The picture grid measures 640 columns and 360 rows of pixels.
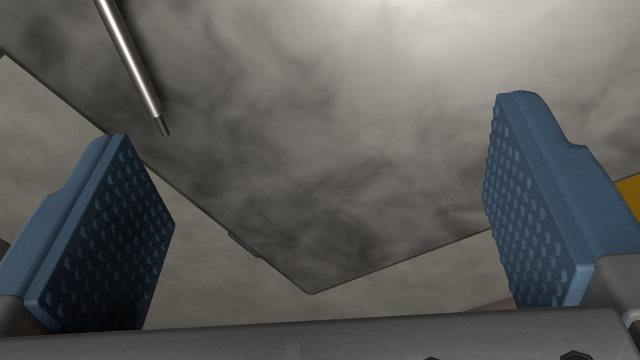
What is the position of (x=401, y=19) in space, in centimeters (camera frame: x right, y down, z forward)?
(5.2, -10.3, 29.9)

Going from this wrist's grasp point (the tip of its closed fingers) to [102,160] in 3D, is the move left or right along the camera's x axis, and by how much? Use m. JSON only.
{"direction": "left", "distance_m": 0.053}

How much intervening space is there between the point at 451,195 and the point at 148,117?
0.853 ft

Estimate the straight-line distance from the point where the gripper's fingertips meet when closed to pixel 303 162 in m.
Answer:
0.254

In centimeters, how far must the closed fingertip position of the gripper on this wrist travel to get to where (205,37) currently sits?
21.5

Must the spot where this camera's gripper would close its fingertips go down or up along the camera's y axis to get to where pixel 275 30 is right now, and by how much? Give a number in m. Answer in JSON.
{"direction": "up", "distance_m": 0.095}

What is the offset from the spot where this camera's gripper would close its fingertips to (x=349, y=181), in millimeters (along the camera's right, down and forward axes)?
(27, 5, 268)

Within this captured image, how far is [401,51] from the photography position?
314 mm

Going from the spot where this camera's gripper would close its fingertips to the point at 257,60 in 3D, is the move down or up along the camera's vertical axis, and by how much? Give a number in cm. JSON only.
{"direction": "up", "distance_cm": 7.9}

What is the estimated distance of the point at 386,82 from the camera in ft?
1.086

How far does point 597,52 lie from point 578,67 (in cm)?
1.4

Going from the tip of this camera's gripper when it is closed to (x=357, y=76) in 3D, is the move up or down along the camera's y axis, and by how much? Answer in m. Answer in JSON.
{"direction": "up", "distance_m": 0.070}

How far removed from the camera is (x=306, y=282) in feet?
1.655

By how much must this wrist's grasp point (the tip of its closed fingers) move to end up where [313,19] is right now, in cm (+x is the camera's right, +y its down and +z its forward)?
(-0.3, -10.0, 16.9)

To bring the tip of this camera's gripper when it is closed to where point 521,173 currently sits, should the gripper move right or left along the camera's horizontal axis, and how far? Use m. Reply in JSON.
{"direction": "right", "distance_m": 0.044}

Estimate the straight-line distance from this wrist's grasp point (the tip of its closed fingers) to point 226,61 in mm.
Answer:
216

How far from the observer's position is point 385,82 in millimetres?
331

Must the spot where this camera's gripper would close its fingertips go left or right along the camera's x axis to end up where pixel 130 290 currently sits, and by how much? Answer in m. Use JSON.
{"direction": "left", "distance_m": 0.047}

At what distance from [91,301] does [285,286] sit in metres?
2.025

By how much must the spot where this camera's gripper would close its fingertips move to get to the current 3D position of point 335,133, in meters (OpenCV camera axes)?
(0.014, -0.033, 0.232)
